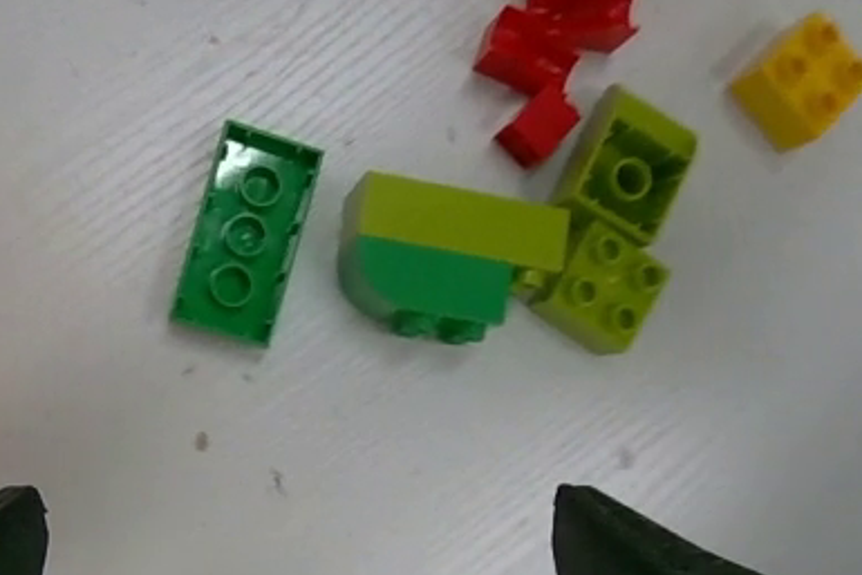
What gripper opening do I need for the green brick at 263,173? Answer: approx. 31 mm
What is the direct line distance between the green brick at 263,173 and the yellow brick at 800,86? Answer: approx. 183 mm
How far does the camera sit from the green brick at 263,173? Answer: approx. 270 mm
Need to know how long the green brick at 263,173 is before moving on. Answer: approx. 62 mm
